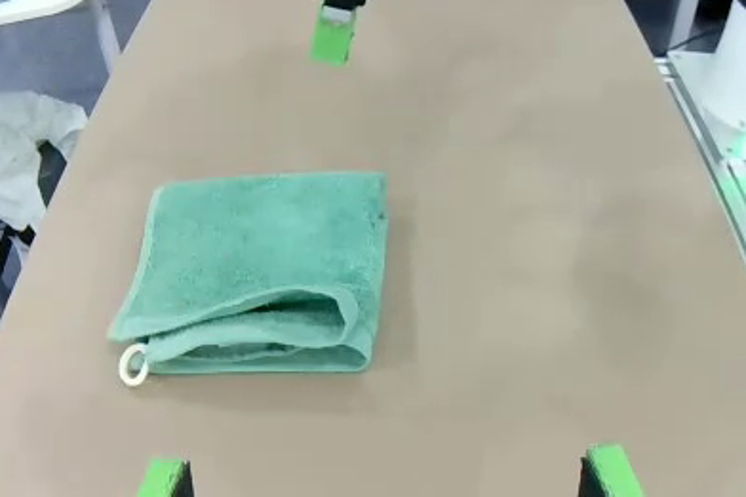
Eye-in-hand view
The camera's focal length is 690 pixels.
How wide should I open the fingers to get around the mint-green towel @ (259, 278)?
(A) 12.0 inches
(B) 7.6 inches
(B) 7.6 inches
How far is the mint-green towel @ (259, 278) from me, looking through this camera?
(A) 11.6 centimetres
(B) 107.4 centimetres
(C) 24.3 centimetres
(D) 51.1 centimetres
(D) 51.1 centimetres
